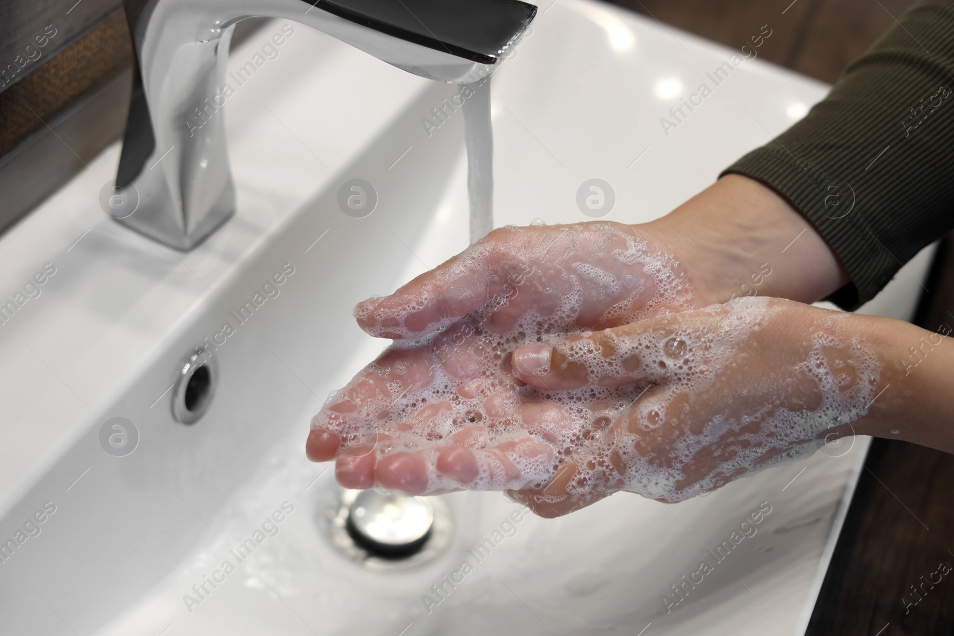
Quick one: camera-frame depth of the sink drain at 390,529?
22.0 inches
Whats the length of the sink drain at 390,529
2.3 inches
